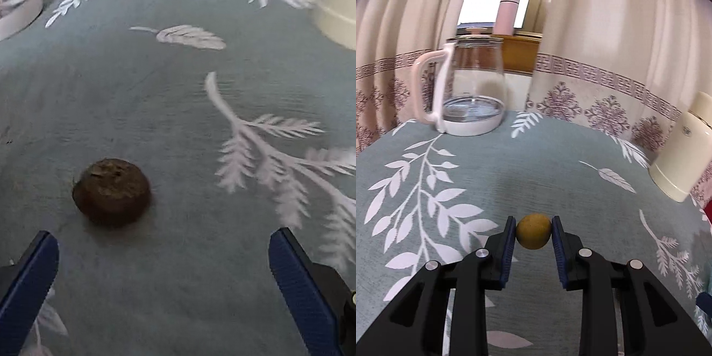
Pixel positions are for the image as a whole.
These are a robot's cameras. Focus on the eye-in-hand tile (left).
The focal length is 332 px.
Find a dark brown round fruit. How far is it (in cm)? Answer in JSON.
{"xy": [111, 192], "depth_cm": 16.8}
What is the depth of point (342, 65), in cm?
25.5
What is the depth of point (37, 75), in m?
0.30
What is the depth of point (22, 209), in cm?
19.1
